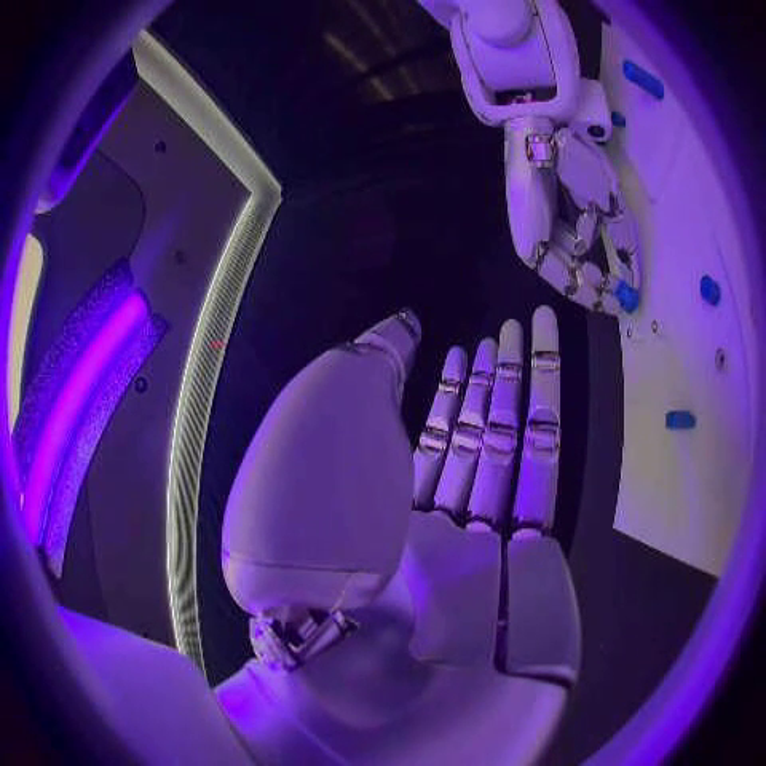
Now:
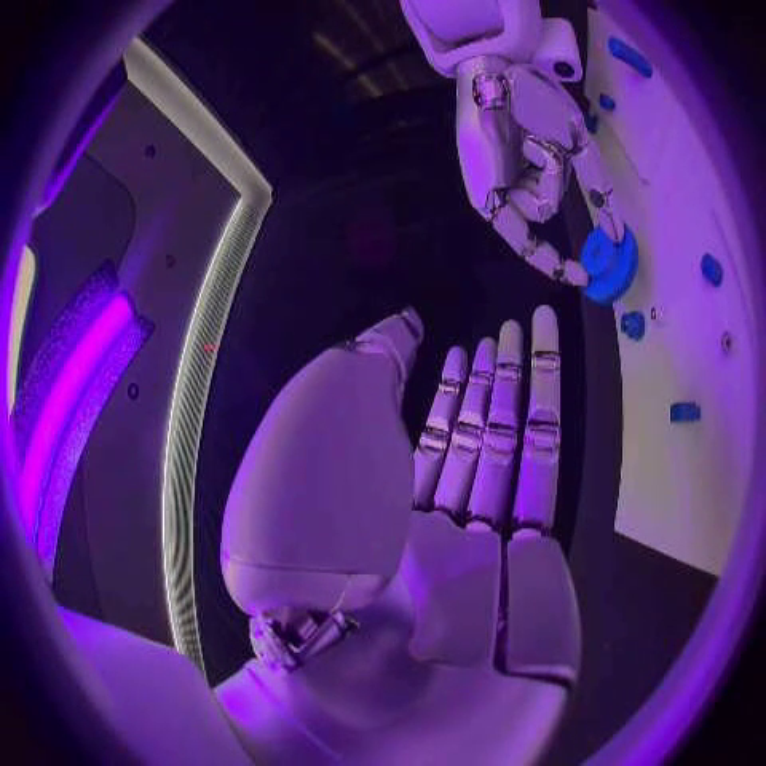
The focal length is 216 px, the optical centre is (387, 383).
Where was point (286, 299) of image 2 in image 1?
[295, 298]
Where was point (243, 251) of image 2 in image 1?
[252, 249]
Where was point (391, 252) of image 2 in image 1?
[402, 256]
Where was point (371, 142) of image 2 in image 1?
[381, 145]
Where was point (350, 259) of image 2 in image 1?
[360, 261]
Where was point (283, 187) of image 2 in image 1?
[292, 187]
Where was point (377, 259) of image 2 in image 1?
[388, 262]
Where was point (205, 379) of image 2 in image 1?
[212, 375]
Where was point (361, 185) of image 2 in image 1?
[371, 188]
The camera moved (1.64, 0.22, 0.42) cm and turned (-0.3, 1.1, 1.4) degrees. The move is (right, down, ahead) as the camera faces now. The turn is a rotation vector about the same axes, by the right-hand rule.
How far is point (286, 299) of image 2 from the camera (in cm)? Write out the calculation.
In image 1: (295, 298)
Lens distortion: too large to triangulate
Depth by eye ≈ 90.4 cm
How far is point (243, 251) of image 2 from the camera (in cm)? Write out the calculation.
In image 1: (252, 249)
Lens distortion: too large to triangulate
Depth by eye ≈ 114.8 cm
